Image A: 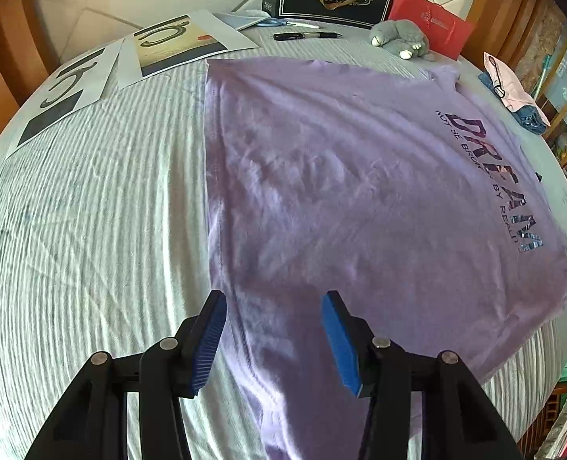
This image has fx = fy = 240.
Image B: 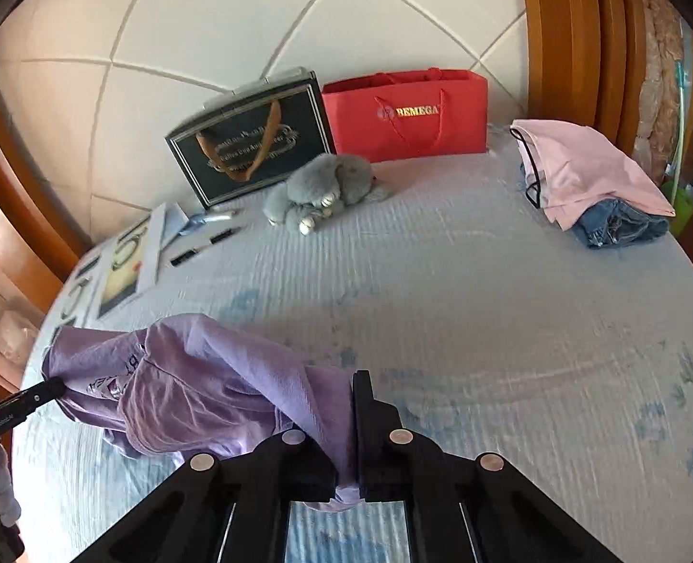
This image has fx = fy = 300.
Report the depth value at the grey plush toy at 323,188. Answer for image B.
Looks like 385 millimetres.

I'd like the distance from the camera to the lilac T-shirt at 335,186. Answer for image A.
Somewhere near 184 millimetres.

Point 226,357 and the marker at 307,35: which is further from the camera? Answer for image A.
It would be the marker at 307,35.

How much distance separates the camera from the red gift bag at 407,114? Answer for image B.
About 422 millimetres from the camera.

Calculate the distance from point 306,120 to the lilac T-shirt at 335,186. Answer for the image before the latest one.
The distance is about 73 millimetres.

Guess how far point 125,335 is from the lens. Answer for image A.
About 122 millimetres.

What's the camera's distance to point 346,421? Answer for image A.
It's about 109 millimetres away.

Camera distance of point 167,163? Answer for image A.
Estimated at 182 millimetres.

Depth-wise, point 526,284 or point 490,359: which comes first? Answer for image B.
It looks like point 490,359 is nearer.

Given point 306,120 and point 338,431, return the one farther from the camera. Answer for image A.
Farther: point 306,120

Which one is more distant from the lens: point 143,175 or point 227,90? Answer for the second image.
Looks like point 143,175.

